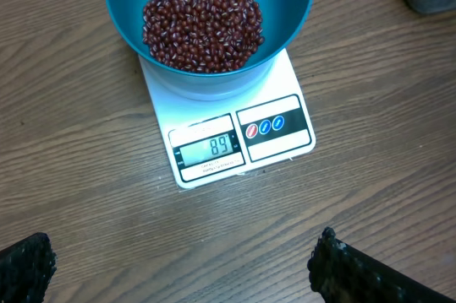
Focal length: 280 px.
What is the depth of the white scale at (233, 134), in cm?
29.2
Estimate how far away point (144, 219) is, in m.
0.29
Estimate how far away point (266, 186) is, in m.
0.29
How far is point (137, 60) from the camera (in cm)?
31.5
